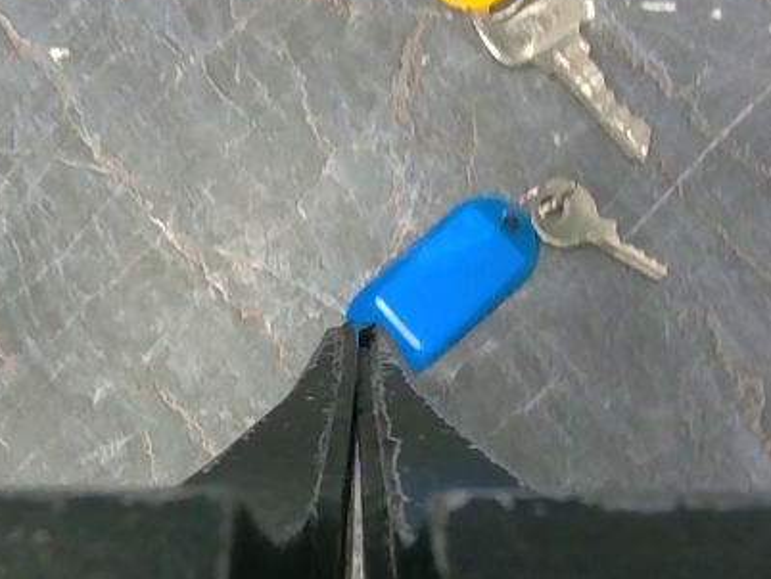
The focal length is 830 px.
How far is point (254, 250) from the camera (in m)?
0.191
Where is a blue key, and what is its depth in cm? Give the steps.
Position in the image: (463, 267)
Edge pixels: (415, 242), (481, 317)
Size in pixels = sqrt((481 - 415)^2 + (317 - 242)^2) = 100 px
Real size: about 2.2 cm
Distance from the camera = focal length * real size / size in pixels = 830 * 2.2 / 100 = 18.3 cm
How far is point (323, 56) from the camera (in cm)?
19.8
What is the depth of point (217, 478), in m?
0.082
